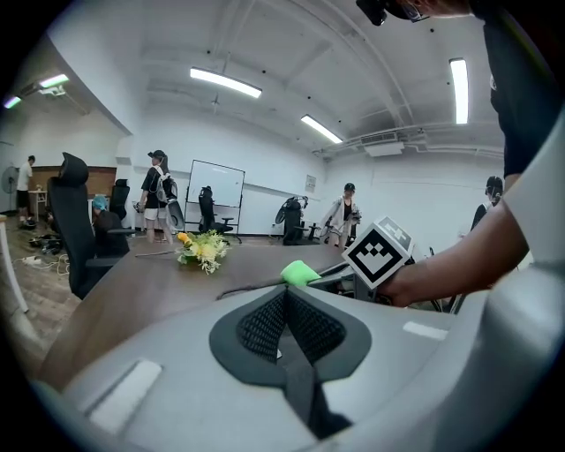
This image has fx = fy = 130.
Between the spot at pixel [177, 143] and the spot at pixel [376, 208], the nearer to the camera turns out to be the spot at pixel [177, 143].
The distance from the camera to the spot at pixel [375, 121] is 2.33 m.
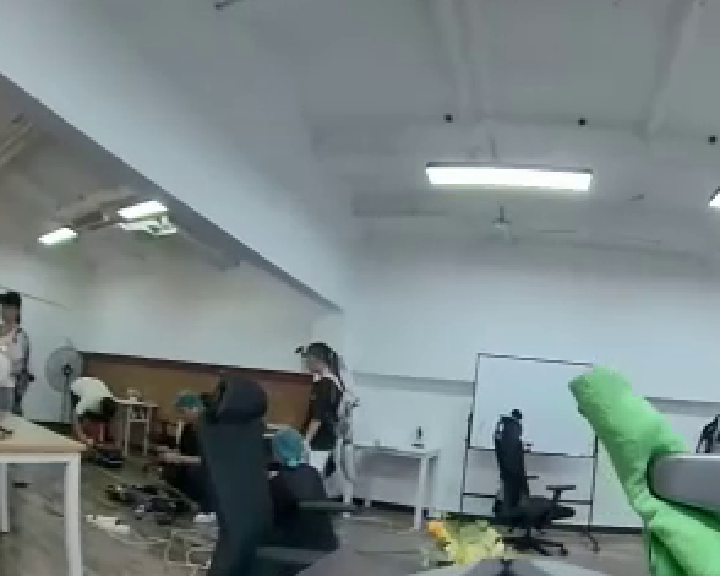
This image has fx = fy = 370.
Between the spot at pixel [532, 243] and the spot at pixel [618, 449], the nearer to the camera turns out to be the spot at pixel [618, 449].
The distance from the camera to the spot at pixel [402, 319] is 3.99 m.
